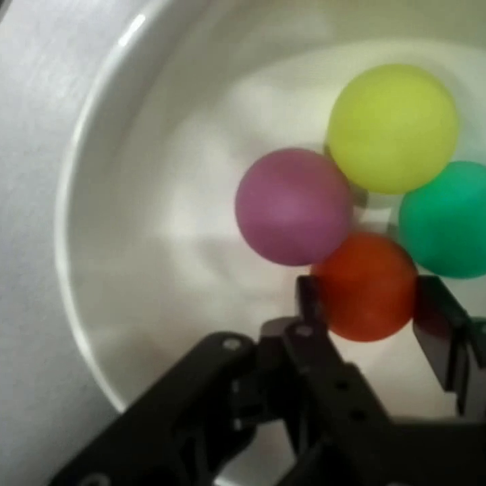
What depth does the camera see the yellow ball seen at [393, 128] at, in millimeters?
147 mm
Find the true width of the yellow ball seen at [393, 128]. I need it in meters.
0.040 m
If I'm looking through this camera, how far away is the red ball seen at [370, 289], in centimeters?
16.3 cm
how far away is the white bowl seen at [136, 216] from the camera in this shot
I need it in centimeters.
16.3 cm
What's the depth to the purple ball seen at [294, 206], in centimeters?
15.8 cm
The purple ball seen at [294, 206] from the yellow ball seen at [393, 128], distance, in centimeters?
3.8 cm
